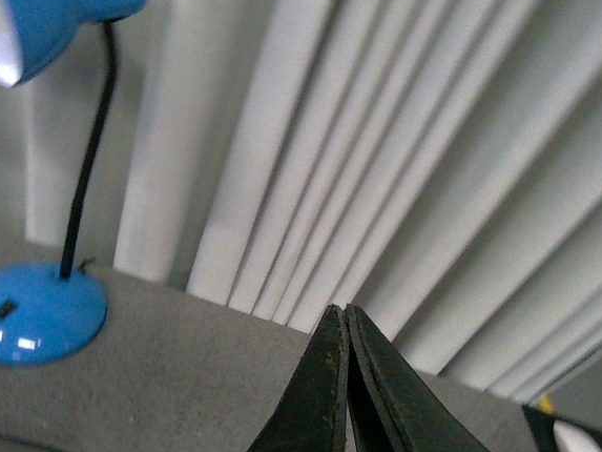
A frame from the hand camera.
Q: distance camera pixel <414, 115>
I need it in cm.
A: around 38.6cm
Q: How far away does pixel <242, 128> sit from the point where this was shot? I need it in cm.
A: around 42.7cm
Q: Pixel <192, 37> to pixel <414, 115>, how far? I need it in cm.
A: around 21.6cm
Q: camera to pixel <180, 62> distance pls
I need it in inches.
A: around 15.4in
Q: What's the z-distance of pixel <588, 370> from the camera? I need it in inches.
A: around 22.5in
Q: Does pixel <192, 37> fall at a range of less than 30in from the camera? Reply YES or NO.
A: YES
